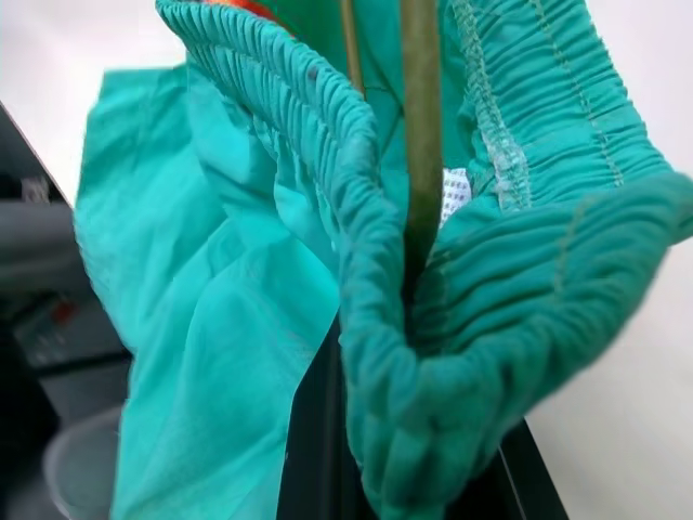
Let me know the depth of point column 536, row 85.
approximately 3.4 inches
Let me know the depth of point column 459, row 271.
approximately 2.6 inches
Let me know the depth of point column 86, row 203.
approximately 7.9 inches
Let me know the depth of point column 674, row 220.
approximately 2.5 inches
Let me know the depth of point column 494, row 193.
approximately 3.4 inches
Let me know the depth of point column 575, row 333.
approximately 2.5 inches
